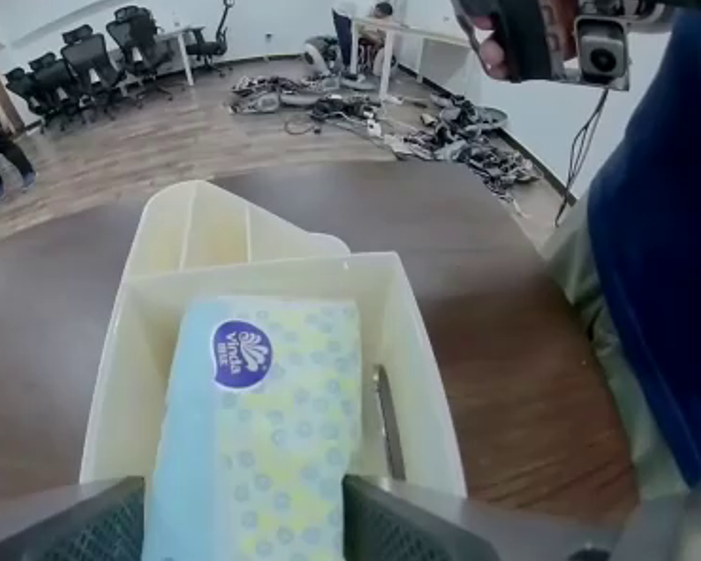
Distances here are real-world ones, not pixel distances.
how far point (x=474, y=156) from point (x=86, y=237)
around 240.6 centimeters
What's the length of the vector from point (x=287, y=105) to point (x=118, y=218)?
around 282.8 centimeters
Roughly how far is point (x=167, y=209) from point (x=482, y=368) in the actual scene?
around 24.3 centimeters
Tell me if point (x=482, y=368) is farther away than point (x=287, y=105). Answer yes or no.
no
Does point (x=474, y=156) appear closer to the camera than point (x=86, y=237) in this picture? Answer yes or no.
no
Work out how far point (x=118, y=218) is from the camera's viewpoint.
around 27.2 centimeters
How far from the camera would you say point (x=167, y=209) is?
around 13.8 centimeters
